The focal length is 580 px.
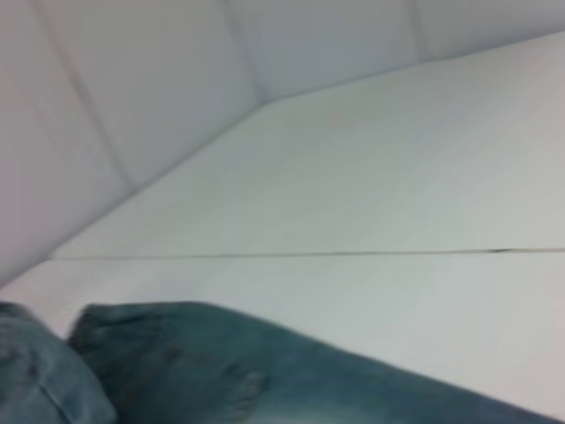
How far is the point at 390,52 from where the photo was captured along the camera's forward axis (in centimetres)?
97.6

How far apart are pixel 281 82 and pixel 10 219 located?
21.34 inches

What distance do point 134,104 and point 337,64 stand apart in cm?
35.8

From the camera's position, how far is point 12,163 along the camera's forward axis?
842 mm

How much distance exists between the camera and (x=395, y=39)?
3.148ft

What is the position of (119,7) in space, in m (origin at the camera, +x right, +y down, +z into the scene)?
(-0.263, -0.330, 0.952)

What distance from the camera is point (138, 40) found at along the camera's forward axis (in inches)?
38.57

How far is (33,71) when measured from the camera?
85.9cm

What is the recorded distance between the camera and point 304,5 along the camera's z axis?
3.304 ft

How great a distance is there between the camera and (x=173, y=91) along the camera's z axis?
1036 millimetres

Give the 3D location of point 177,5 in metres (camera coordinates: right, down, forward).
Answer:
(-0.184, -0.364, 1.035)

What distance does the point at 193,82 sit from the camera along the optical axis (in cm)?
106.7

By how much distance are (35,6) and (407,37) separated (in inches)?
22.31

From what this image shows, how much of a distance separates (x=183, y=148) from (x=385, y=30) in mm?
406

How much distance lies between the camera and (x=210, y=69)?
1097mm

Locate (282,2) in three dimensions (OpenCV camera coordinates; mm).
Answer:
(0, -366, 1025)

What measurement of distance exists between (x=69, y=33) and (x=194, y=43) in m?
0.236

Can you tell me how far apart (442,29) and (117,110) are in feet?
1.745
